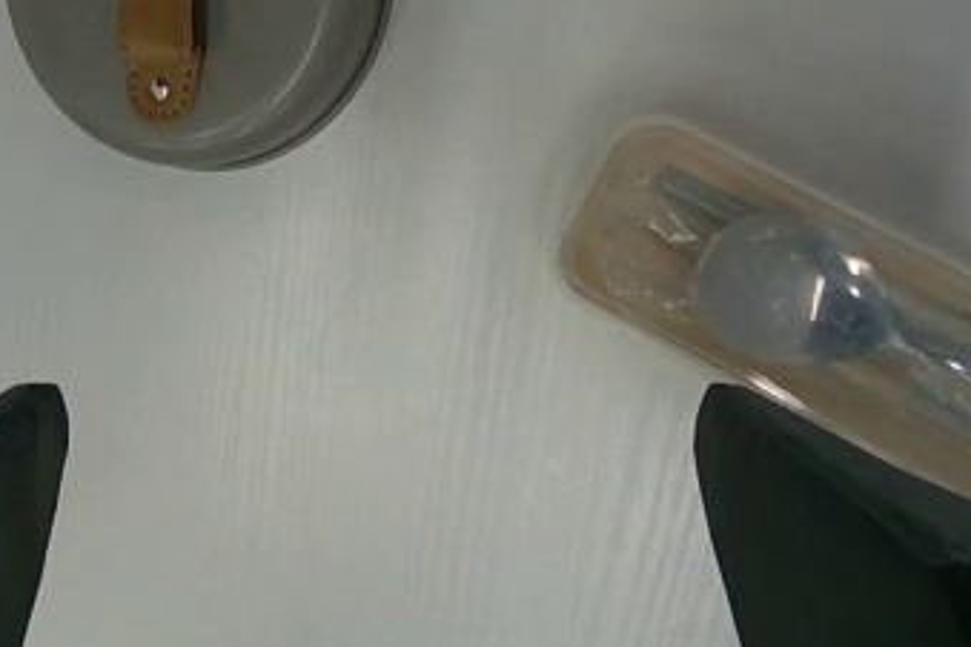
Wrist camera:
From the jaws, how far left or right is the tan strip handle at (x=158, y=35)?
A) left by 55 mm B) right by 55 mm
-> A
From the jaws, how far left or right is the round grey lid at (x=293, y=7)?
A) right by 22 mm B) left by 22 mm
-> B
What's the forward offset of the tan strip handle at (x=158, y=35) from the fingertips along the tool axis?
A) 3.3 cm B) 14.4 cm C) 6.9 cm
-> B
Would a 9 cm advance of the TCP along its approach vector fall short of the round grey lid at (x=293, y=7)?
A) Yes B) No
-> A
